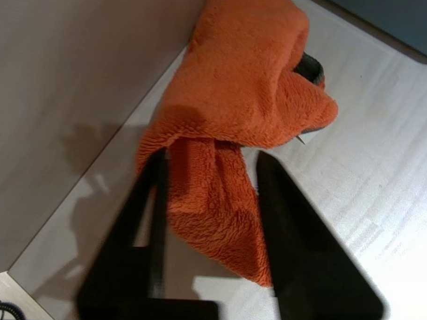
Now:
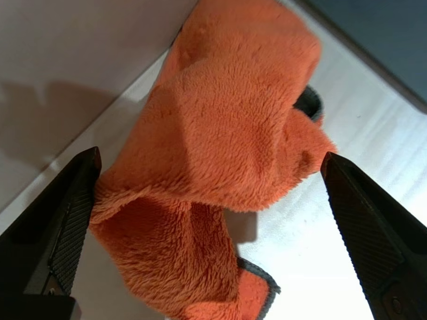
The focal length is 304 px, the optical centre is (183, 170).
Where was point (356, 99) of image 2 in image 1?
[357, 62]
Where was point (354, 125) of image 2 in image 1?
[357, 85]
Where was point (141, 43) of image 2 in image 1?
[164, 43]
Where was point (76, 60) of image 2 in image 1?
[117, 60]
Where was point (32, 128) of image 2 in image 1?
[90, 117]
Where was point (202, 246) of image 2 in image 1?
[229, 193]
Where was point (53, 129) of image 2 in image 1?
[104, 119]
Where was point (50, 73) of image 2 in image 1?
[100, 71]
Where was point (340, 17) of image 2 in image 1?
out of view
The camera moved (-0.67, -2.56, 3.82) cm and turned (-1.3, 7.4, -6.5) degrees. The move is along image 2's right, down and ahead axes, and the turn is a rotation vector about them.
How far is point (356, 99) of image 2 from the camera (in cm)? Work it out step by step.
Match in image 1: (357, 62)
Lens distortion: small
Corrected for the turn = (357, 62) rotated by (1.3, -7.4, 6.5) degrees = (320, 79)
Disparity in x = 320 - 356 = -36 px
Pixels from centre = 320 - 183 = 137 px
Depth = (focal length * move right - pixels from centre * move ahead) / disparity = (304 * (-0.67) - 137 * 3.82) / (-36) = (-203.68 - 523.34) / (-36) = -727.02 / (-36) = 20.2 cm
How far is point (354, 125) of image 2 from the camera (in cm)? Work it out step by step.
Match in image 1: (357, 85)
Lens distortion: small
Corrected for the turn = (357, 85) rotated by (1.3, -7.4, 6.5) degrees = (317, 100)
Disparity in x = 317 - 354 = -37 px
Pixels from centre = 317 - 183 = 134 px
Depth = (focal length * move right - pixels from centre * move ahead) / disparity = (304 * (-0.67) - 134 * 3.82) / (-37) = (-203.68 - 511.88) / (-37) = -715.56 / (-37) = 19.3 cm
